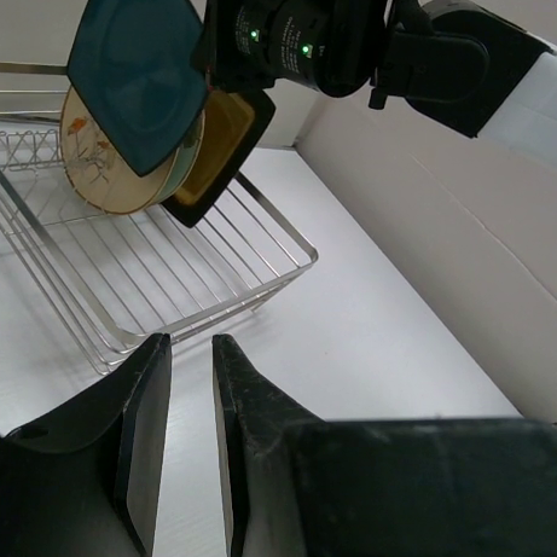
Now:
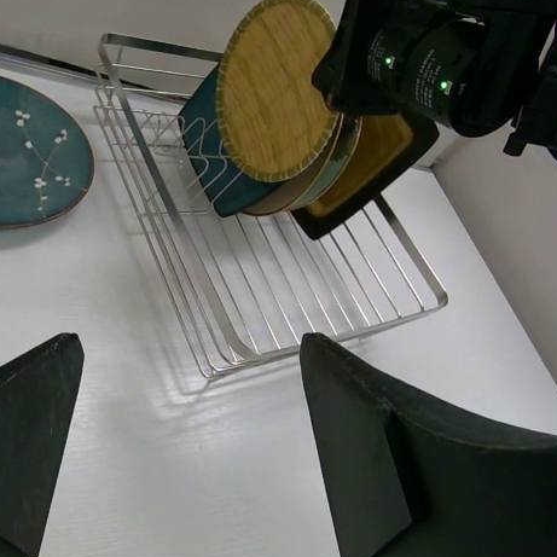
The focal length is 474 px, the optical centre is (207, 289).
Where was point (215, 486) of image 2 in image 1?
hidden
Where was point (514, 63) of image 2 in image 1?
moved
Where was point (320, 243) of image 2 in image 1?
[197, 229]
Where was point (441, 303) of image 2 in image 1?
[313, 259]
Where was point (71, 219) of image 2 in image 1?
out of view
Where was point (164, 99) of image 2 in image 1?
[16, 120]
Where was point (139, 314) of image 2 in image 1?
[25, 331]
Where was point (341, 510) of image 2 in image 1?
on the gripper
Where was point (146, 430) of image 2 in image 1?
hidden
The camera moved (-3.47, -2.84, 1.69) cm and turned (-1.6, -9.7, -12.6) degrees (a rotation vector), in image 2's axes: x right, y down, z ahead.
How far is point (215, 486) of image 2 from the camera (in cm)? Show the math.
Match in image 1: hidden, so can't triangulate
Estimated depth ~ 41.4 cm
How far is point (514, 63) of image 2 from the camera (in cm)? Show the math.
Match in image 1: it moved, so can't triangulate
Estimated depth ~ 25.1 cm
